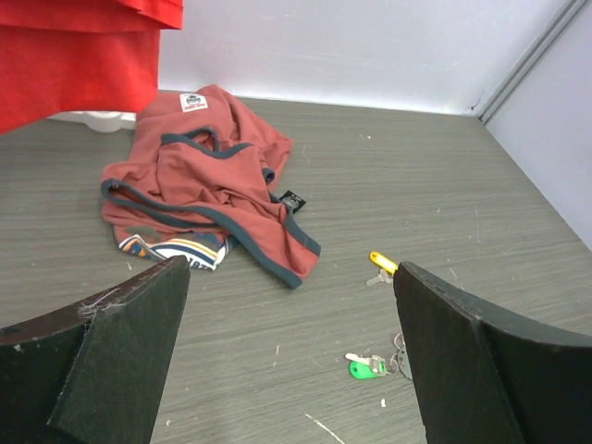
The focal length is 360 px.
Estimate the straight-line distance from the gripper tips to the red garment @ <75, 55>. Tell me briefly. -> Distance is 33.0 cm.
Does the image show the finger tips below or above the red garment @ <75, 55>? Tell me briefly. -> The finger tips appear below the red garment @ <75, 55> in the image.
